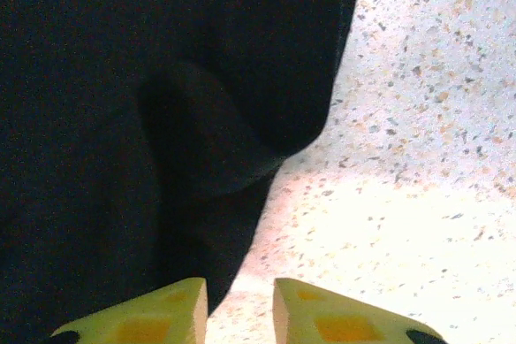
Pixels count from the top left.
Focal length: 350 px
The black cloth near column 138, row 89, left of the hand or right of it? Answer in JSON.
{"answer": "left"}
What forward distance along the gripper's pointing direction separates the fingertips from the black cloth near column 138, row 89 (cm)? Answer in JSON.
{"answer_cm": 6.7}
